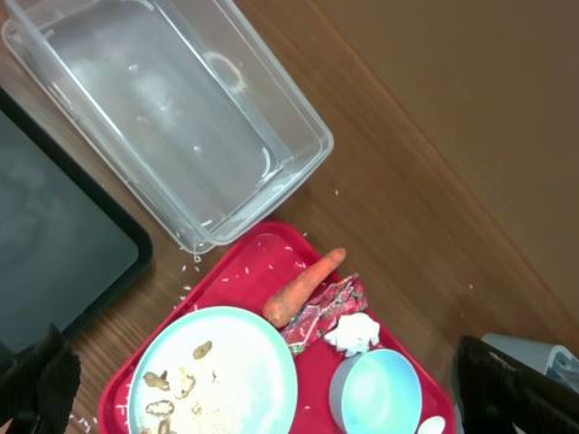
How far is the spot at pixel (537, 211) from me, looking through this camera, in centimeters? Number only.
62.8

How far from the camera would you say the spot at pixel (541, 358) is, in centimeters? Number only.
53.1

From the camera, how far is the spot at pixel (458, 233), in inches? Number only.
25.1

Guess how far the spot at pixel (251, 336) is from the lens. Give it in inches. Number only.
17.2

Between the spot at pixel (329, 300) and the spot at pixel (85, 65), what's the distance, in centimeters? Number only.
39.2

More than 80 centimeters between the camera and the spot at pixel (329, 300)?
No.

